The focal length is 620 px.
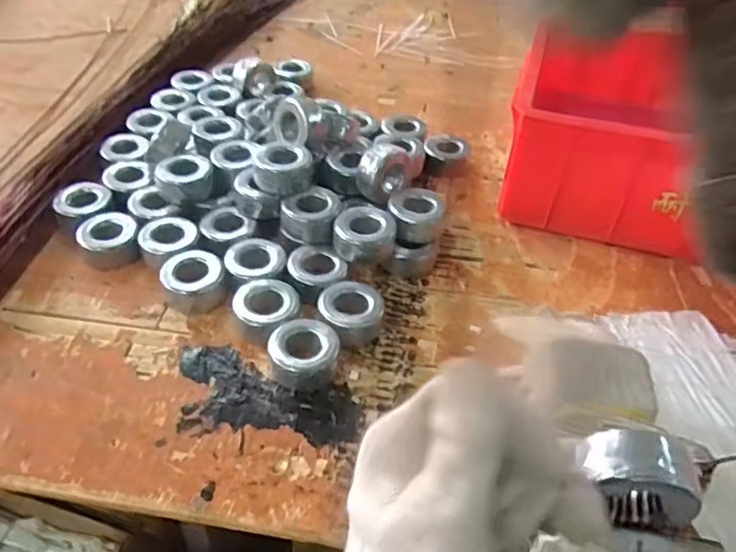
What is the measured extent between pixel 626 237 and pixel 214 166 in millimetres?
476

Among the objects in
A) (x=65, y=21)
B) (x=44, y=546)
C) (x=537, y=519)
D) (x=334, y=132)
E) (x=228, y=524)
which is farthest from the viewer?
(x=65, y=21)

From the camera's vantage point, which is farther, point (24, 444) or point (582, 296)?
point (582, 296)

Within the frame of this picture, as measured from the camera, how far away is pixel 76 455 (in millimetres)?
487

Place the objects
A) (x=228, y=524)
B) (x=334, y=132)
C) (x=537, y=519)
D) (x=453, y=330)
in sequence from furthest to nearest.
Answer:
(x=334, y=132)
(x=453, y=330)
(x=228, y=524)
(x=537, y=519)

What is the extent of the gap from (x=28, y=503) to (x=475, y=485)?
0.928 metres

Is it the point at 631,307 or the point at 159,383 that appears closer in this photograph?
the point at 159,383

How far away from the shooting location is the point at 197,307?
23.72 inches

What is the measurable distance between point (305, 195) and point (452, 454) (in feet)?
1.521

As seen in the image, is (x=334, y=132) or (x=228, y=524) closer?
(x=228, y=524)

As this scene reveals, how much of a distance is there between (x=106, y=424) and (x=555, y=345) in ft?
1.206

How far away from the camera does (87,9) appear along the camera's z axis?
1277 millimetres

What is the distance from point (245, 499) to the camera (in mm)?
470

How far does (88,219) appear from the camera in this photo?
2.186ft

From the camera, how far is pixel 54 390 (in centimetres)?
52.8

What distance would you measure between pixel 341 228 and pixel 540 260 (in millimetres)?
239

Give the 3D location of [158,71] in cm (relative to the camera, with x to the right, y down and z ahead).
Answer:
(-33.7, -32.9, 97.1)

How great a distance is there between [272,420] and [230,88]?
57.1cm

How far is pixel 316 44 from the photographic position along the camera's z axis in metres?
1.139

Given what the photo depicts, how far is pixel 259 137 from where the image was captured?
0.790m

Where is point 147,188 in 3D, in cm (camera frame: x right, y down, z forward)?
(-25.7, -10.2, 70.2)

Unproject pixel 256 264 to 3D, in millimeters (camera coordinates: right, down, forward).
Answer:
(-115, -12, 628)

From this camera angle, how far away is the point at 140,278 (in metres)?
0.628
